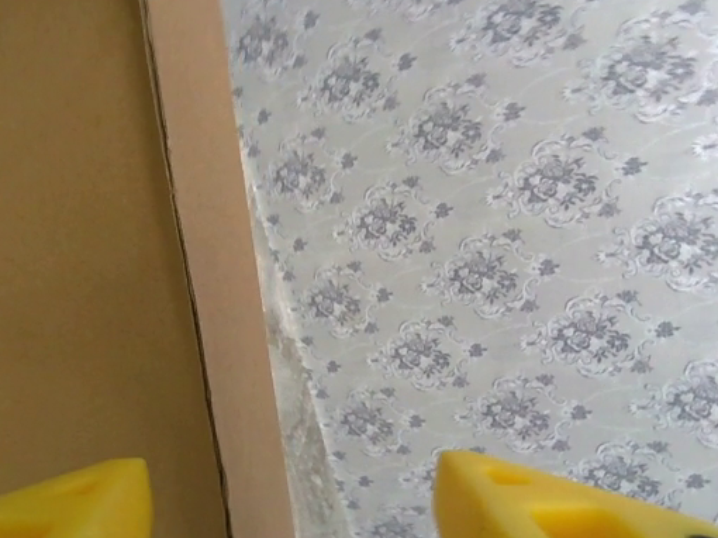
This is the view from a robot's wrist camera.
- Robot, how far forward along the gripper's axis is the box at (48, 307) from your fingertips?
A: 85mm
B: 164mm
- A
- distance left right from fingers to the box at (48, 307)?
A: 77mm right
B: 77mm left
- B
